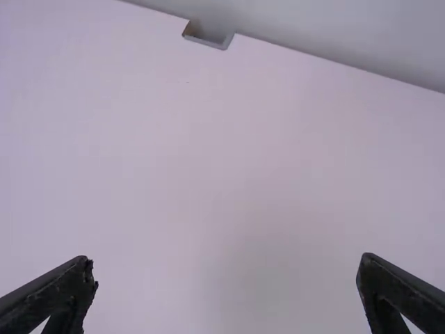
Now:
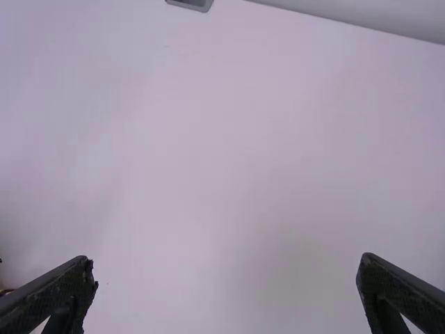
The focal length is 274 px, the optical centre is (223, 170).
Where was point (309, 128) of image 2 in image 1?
[333, 171]
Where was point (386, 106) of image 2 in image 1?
[403, 151]
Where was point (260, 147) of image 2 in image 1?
[286, 189]
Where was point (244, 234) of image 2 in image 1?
[274, 280]
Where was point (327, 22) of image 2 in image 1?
[343, 67]
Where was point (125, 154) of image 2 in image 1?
[145, 194]
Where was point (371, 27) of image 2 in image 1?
[382, 73]
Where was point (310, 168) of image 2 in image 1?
[336, 212]
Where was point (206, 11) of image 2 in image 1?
[225, 49]
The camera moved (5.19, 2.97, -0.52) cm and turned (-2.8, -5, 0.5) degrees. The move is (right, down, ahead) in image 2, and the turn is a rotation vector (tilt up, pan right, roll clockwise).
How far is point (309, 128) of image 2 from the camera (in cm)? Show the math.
Same point in image 1: (333, 171)
Lens distortion: small
With the camera's turn undone = (333, 171) rotated by (2.8, 5, -0.5) degrees = (362, 156)
Shift in x = 362 - 309 = 53 px
Pixels from centre = 362 - 223 = 139 px
Depth = (focal length * move right - pixels from centre * move ahead) / shift = (274 * 5.19 - 139 * (-0.52)) / 53 = (1422.06 - (-72.28)) / 53 = 1494.34 / 53 = 28.2 cm
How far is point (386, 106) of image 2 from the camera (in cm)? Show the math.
Same point in image 1: (403, 151)
Lens distortion: small
With the camera's turn undone = (403, 151) rotated by (2.8, 5, -0.5) degrees = (440, 134)
Shift in x = 440 - 386 = 54 px
Pixels from centre = 440 - 223 = 217 px
Depth = (focal length * move right - pixels from centre * move ahead) / shift = (274 * 5.19 - 217 * (-0.52)) / 54 = (1422.06 - (-112.84)) / 54 = 1534.9 / 54 = 28.4 cm
